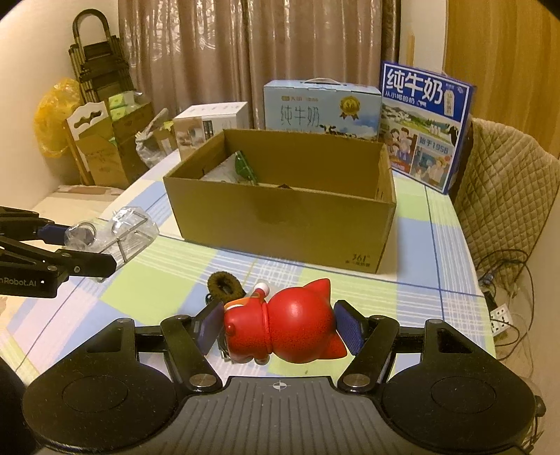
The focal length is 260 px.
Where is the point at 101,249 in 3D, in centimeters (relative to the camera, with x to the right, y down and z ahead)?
(-14.7, 0.6, 18.0)

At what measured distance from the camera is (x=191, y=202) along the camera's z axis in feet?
1.25

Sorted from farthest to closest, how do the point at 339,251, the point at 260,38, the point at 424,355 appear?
the point at 260,38
the point at 339,251
the point at 424,355

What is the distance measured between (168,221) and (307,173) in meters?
0.30

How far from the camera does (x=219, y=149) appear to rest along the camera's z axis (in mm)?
506

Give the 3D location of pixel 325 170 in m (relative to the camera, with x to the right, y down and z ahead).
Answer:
(0.093, -0.145, 0.516)

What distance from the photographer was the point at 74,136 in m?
1.05

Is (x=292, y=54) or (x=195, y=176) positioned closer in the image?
(x=195, y=176)

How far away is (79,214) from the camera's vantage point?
103.1 centimetres

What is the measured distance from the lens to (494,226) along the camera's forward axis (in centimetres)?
61.4

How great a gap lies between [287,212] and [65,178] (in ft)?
5.68

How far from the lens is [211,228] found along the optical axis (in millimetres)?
410

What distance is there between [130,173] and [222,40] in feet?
3.21

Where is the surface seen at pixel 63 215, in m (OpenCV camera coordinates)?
(-1.151, -0.145, 1.041)

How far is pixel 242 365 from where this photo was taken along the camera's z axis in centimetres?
28.5

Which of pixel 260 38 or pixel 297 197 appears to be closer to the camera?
pixel 297 197

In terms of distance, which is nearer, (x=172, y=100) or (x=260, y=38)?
(x=260, y=38)

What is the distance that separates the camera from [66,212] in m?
1.06

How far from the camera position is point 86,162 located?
3.786ft

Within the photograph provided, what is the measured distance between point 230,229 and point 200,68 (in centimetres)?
152.4

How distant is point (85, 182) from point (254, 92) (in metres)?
1.15

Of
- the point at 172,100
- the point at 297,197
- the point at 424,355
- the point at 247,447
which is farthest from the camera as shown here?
the point at 172,100

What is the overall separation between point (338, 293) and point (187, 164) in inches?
12.69
